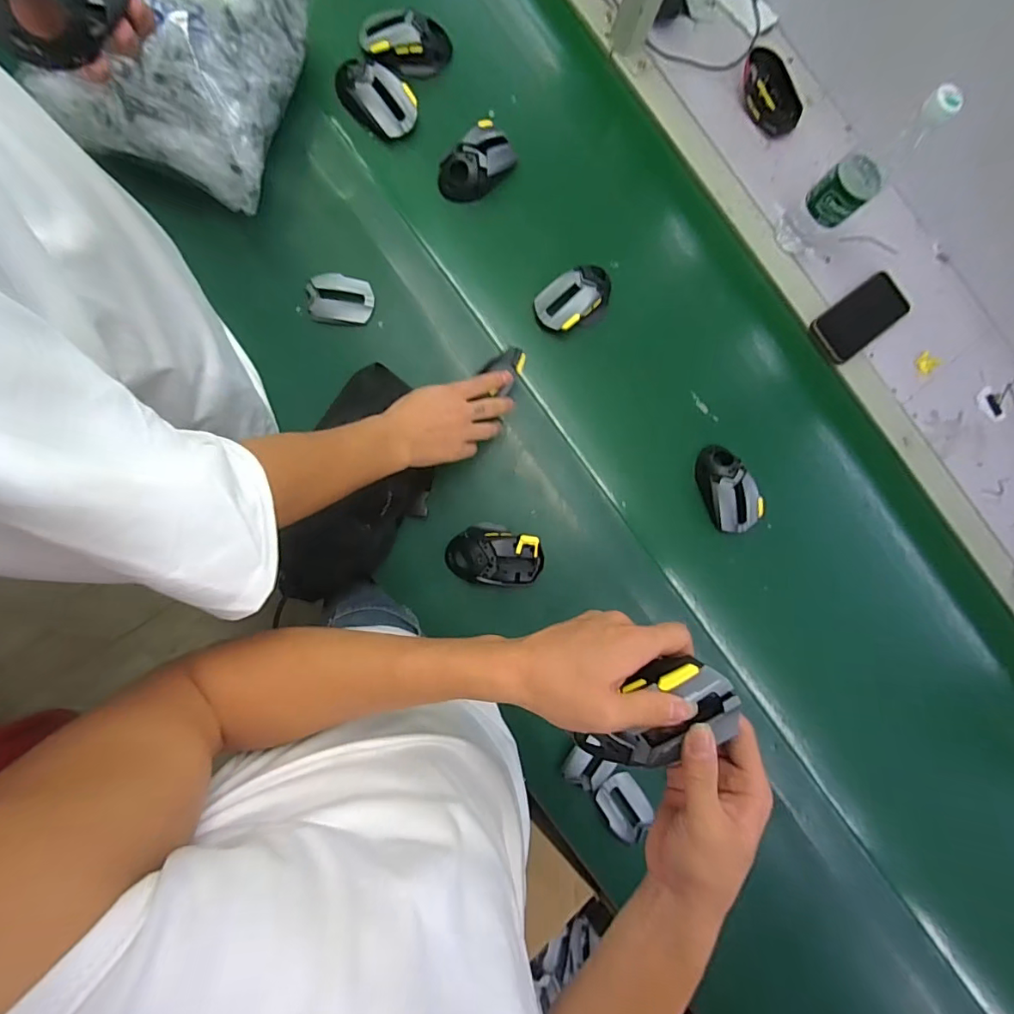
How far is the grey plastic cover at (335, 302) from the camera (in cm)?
63.2
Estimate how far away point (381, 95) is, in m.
0.64
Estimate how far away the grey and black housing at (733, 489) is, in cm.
68.2
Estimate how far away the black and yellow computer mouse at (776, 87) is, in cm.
75.0
